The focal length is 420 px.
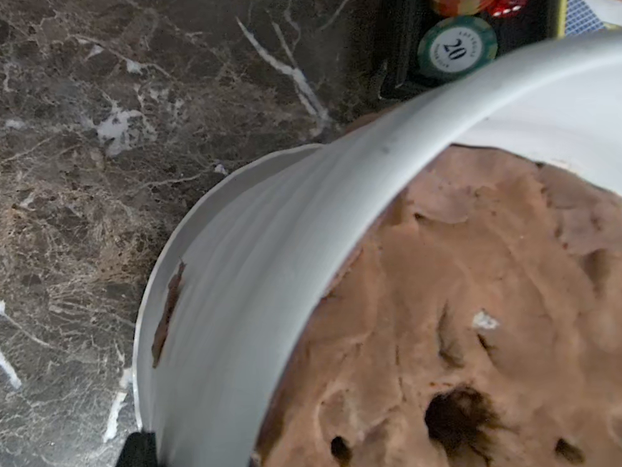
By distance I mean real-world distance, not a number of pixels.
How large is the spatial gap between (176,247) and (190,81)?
91 mm

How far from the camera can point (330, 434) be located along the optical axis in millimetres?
112

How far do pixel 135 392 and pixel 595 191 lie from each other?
203 millimetres

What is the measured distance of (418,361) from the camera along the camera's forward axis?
0.393 ft

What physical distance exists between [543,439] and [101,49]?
0.240 m

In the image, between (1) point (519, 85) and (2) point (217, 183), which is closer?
(1) point (519, 85)

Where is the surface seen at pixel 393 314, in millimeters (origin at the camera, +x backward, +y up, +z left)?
(-119, -19, -19)

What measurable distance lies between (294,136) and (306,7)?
7.6cm

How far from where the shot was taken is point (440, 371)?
122mm

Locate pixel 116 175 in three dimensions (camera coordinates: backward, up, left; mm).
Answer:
(-215, 30, 108)

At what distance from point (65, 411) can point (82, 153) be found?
132 millimetres

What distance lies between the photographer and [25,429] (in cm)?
19.4

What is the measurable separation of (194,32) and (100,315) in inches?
6.41

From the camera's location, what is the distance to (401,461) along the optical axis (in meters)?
0.116

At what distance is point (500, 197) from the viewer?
134 millimetres

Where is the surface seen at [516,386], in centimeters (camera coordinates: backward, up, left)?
(-12.9, -3.6, -4.9)

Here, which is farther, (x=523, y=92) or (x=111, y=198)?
(x=111, y=198)

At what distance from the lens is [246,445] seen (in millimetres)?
66

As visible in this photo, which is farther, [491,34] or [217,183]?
[491,34]

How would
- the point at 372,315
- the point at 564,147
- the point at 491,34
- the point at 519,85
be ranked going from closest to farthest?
the point at 519,85 → the point at 372,315 → the point at 564,147 → the point at 491,34

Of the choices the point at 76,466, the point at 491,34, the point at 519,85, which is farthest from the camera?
the point at 491,34

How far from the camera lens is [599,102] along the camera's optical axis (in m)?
0.123

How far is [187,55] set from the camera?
23.2 centimetres
